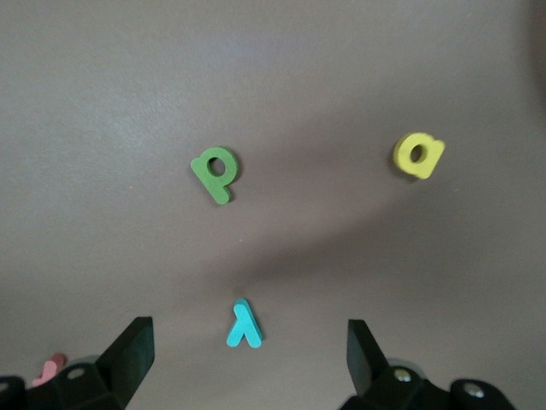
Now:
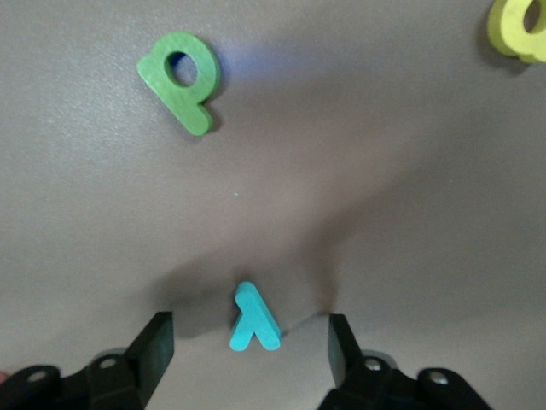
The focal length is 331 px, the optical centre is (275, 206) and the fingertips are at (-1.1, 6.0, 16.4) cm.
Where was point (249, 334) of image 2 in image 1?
[240, 334]
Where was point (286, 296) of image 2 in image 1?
[267, 310]
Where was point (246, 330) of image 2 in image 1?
[238, 332]
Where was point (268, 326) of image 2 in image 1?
[254, 330]
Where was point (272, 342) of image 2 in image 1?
[256, 342]
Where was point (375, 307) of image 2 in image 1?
[330, 319]
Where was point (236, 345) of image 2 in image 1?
[231, 342]
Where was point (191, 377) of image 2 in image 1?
[194, 366]
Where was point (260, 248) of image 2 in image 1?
[253, 276]
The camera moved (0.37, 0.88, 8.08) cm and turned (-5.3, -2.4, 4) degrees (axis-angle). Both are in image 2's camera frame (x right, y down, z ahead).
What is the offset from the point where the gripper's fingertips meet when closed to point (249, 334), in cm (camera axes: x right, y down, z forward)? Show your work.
Same point in image 1: (240, 334)
Lens distortion: small
Corrected for the turn = (240, 334) rotated by (5.3, 2.4, -4) degrees = (262, 301)
Disparity in y = 301 − 334 = -33 px
Pixels from centre = 301 − 206 = 95 px
Depth = (focal length × move down − pixels from centre × move ahead) ÷ disparity = (331 × 0.88 − 95 × 8.08) ÷ (-33) = (291.28 − 767.6) ÷ (-33) = -476.32 ÷ (-33) = 14.4 cm
Right of the camera = (x − centre x) × depth ÷ focal length = (249 − 275) × 14.4 ÷ 331 = -1.1 cm
Down from the camera = (y − centre y) × depth ÷ focal length = (334 − 206) × 14.4 ÷ 331 = 5.6 cm
From the fingertips = (right, down, depth) − fingertips = (-1.1, 5.6, 14.4) − (-1.1, 6.0, 16.4) = (0.0, -0.4, -2.0) cm
Is that point where the fingertips would close? yes
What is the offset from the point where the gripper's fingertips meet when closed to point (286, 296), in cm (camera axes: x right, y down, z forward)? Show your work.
Same point in image 1: (267, 310)
Lens distortion: small
Corrected for the turn = (267, 310) rotated by (5.3, 2.4, -4) degrees = (287, 277)
Disparity in y = 277 − 296 = -19 px
Pixels from centre = 277 − 206 = 71 px
Depth = (focal length × move down − pixels from centre × move ahead) ÷ disparity = (331 × 0.88 − 71 × 8.08) ÷ (-19) = (291.28 − 573.68) ÷ (-19) = -282.4 ÷ (-19) = 14.9 cm
Right of the camera = (x − centre x) × depth ÷ focal length = (286 − 275) × 14.9 ÷ 331 = 0.5 cm
Down from the camera = (y − centre y) × depth ÷ focal length = (296 − 206) × 14.9 ÷ 331 = 4.1 cm
From the fingertips = (right, down, depth) − fingertips = (0.5, 4.1, 14.9) − (-1.1, 6.0, 16.4) = (1.6, -1.9, -1.5) cm
Is that point where the fingertips would close? no
